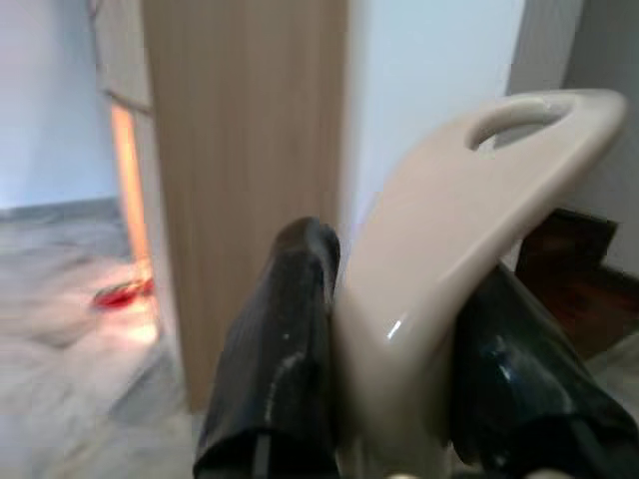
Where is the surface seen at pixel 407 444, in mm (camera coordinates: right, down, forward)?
(14, 32, 62)

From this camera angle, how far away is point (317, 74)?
35.86 inches

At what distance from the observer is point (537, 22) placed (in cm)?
59.2

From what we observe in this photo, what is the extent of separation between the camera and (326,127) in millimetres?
963

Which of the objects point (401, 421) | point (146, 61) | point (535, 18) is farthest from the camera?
point (146, 61)

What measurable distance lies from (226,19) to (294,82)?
183 millimetres

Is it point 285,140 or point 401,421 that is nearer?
point 401,421

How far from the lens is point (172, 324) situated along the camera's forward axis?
1.032 metres

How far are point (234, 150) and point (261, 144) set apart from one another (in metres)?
0.062

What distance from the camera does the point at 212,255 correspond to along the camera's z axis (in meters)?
0.927

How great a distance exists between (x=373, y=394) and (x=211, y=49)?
87.5 centimetres

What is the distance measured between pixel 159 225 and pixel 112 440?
20.81 inches

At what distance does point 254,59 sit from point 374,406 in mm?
885

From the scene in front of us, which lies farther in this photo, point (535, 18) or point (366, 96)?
point (366, 96)

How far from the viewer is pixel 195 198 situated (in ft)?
2.849

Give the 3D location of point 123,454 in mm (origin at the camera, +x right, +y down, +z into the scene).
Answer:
(-443, 505, 921)

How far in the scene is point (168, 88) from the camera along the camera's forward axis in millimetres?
797

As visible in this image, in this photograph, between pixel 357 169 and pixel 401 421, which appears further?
pixel 357 169

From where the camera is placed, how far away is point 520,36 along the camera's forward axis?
59.5 centimetres

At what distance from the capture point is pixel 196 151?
0.843 m

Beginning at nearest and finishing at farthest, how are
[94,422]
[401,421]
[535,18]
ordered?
[401,421]
[535,18]
[94,422]

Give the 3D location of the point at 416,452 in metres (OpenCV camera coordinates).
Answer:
(0.016, 0.034, 0.062)

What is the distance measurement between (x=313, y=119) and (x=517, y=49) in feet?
1.504
